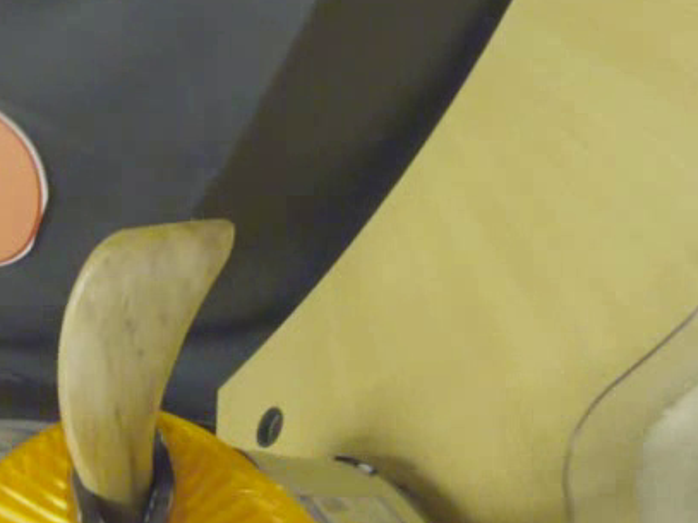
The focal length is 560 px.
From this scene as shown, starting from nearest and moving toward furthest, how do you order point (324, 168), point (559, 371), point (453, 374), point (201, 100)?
point (559, 371) → point (453, 374) → point (201, 100) → point (324, 168)

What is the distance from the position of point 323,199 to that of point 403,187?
0.364 feet

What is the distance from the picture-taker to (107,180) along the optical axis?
57.0 cm

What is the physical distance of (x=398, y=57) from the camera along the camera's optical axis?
517mm

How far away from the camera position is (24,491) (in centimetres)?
8.8

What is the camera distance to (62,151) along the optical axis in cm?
53.0

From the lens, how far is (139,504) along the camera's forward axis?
100mm

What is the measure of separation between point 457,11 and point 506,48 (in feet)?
0.209

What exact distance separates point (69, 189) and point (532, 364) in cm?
51.5

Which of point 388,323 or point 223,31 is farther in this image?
point 388,323

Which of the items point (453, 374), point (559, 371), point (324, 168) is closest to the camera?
point (559, 371)

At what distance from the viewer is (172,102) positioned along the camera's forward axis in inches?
19.94

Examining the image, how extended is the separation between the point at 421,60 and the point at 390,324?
0.283m

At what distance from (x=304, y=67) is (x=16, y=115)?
30.3 centimetres

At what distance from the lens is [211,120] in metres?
0.530

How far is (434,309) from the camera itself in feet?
1.600

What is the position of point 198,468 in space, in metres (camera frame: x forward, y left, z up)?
(0.111, 0.028, -0.050)

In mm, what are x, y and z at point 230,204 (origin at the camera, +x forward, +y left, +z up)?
(618, 131, 73)

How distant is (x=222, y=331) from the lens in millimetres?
811

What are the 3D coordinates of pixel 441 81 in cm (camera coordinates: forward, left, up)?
(55.1, -10.6, 19.9)

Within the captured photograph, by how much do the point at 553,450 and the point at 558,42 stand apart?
343 mm

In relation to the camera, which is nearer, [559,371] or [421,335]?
[559,371]

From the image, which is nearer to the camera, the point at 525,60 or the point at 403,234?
the point at 525,60
